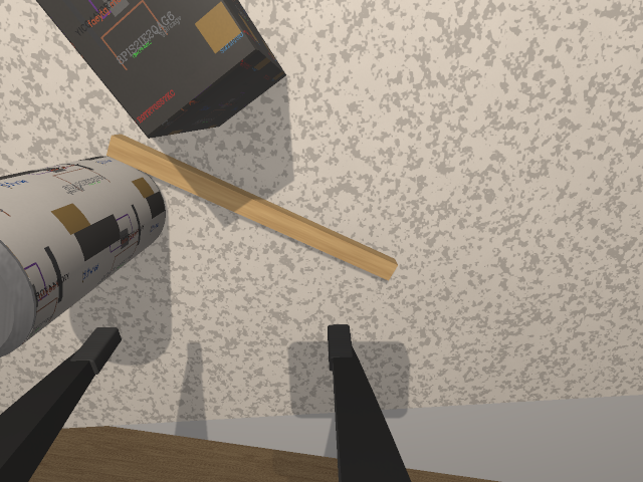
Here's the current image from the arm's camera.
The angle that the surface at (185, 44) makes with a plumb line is 90°.
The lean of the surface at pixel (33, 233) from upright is 0°.
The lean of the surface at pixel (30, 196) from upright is 0°.
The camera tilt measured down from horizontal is 69°.
